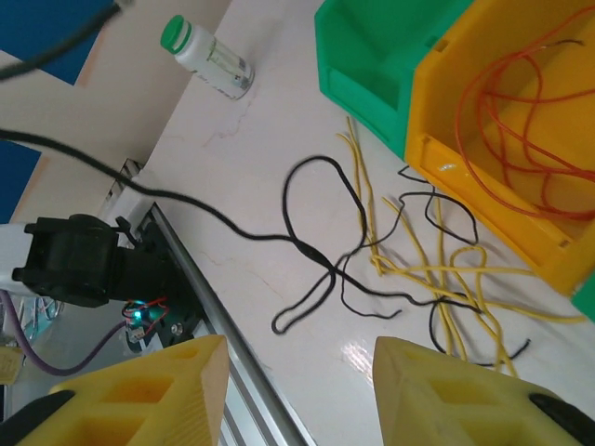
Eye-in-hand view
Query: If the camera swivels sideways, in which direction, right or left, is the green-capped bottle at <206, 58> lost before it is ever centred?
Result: Right
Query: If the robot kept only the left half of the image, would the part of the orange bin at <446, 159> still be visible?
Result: No
